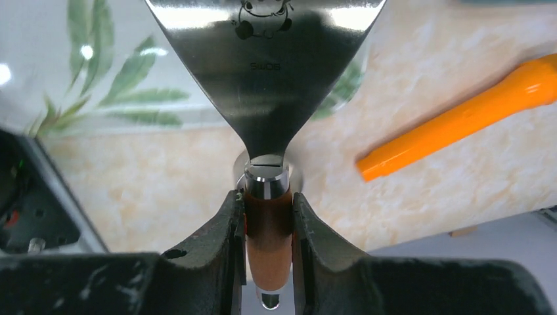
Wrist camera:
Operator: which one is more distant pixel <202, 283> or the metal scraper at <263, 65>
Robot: That would be the metal scraper at <263, 65>.
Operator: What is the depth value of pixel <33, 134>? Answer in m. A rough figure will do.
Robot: 0.24 m from the camera.
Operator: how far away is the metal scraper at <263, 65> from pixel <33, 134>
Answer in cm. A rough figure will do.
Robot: Roughly 25 cm in a straight line.
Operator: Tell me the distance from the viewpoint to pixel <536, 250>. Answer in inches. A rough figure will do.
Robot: It's about 18 in away.
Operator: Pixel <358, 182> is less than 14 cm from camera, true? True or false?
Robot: False
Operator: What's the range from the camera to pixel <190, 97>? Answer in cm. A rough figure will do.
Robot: Maybe 25 cm.
